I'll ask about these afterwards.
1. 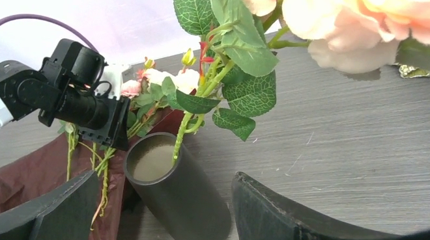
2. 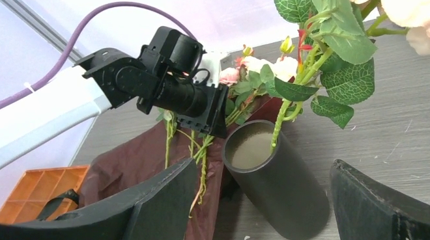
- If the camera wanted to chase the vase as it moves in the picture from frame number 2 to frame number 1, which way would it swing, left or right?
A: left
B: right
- A
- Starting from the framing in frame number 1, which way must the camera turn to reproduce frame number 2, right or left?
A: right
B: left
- B
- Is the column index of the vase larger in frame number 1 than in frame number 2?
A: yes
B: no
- B
